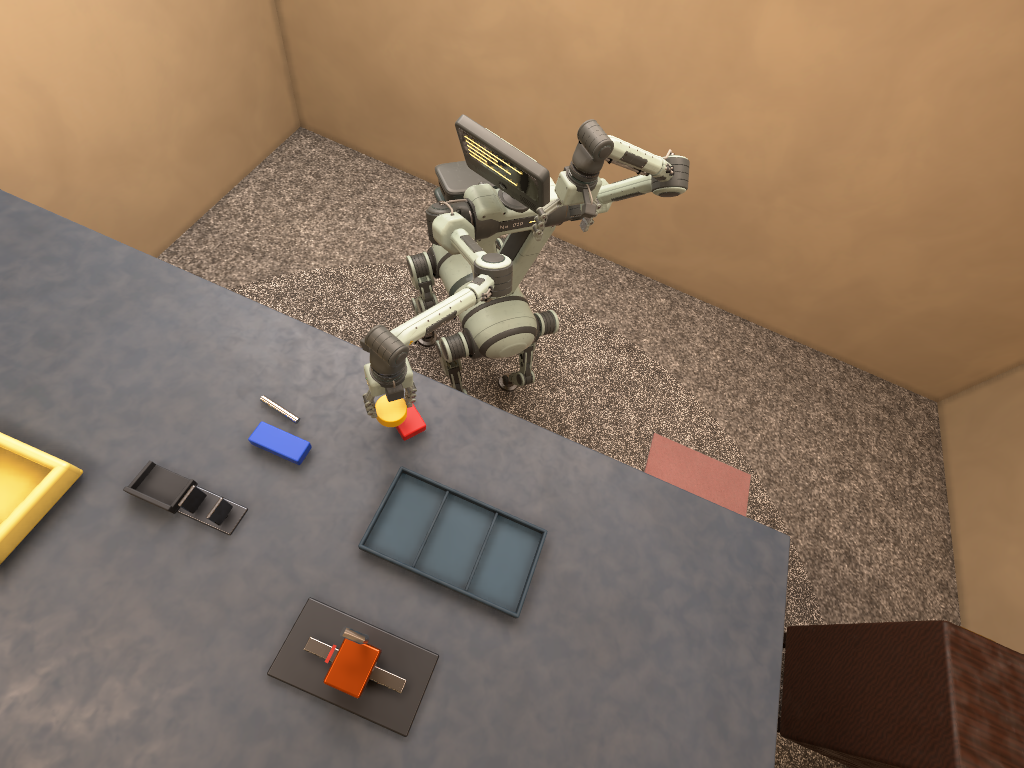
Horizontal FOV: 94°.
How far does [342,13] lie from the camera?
2.188 m

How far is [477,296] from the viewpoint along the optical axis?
0.987 m

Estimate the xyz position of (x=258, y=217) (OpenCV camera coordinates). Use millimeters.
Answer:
(-1287, -845, 2446)

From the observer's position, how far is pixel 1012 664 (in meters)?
1.250

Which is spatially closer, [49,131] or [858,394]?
[49,131]

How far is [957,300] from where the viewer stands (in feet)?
7.323

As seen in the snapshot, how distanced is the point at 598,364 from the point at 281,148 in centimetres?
213.2

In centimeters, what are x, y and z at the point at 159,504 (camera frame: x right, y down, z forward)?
(-69.0, 23.6, 94.3)

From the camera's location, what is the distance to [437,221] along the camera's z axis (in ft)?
4.130

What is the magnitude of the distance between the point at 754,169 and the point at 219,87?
240.3cm

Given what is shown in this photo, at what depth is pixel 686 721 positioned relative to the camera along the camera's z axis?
974 mm

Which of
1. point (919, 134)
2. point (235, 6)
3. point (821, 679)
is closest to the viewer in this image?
point (821, 679)

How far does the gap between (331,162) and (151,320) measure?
192.1cm

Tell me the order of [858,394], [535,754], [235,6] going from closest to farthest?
1. [535,754]
2. [235,6]
3. [858,394]

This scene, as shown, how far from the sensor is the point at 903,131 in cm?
179.0

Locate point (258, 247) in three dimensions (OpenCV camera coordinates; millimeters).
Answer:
(-1243, -669, 2362)

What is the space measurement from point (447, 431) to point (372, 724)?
1.934 feet

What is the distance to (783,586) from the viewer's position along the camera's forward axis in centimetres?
114.6

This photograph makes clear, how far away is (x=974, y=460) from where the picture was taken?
2.400 metres

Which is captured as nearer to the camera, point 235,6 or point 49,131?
point 49,131

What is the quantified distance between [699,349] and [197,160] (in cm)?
262.7

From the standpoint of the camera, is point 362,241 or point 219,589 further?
point 362,241

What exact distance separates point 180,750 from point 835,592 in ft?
7.782
